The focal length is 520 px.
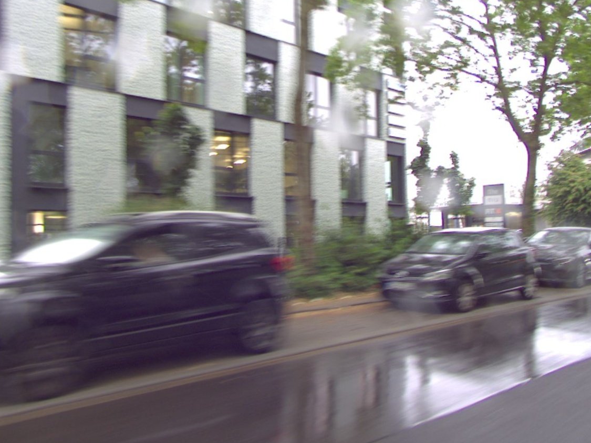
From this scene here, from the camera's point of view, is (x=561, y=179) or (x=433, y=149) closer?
(x=433, y=149)

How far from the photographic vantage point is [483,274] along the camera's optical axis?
31.2 ft

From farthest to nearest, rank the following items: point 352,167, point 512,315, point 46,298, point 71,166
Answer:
point 352,167, point 71,166, point 512,315, point 46,298

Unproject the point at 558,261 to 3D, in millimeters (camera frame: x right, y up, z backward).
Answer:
(6277, -924, -13037)

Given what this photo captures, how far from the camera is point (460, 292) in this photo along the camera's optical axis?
30.0ft

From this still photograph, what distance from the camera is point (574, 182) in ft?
145

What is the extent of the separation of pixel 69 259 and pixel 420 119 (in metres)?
14.0

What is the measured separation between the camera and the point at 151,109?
65.2 feet

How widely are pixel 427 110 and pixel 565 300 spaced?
7921 mm

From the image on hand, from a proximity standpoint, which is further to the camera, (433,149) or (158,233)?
(433,149)

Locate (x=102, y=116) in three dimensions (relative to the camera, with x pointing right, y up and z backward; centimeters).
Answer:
(-701, 366, -1841)

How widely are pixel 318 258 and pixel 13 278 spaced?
8.58m

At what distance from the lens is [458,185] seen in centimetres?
2909

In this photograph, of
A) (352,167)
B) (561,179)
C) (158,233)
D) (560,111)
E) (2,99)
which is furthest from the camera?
(561,179)

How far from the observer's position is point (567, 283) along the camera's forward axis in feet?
46.2

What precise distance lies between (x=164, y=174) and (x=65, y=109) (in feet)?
13.3

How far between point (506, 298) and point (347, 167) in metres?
20.7

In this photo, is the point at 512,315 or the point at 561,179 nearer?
the point at 512,315

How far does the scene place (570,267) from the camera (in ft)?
42.6

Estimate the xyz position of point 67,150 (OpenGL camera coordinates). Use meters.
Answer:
(-7.99, 2.41, -17.73)

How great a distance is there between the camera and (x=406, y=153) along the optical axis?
1247 inches

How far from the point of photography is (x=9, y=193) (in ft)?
53.1

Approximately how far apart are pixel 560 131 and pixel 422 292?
1984cm
